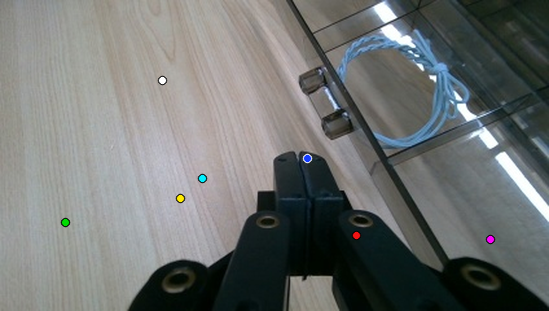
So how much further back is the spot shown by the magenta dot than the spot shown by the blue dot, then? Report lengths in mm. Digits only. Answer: 40
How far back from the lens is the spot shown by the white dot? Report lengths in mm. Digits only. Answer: 185
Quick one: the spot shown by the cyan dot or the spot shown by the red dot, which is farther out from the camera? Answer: spot shown by the cyan dot
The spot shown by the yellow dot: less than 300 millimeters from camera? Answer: Yes
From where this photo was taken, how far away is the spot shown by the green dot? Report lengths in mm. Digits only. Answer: 152
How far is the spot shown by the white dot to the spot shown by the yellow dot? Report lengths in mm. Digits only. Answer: 83
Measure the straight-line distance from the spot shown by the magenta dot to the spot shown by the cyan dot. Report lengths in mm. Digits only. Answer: 150
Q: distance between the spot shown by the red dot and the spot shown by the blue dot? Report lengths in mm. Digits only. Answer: 38
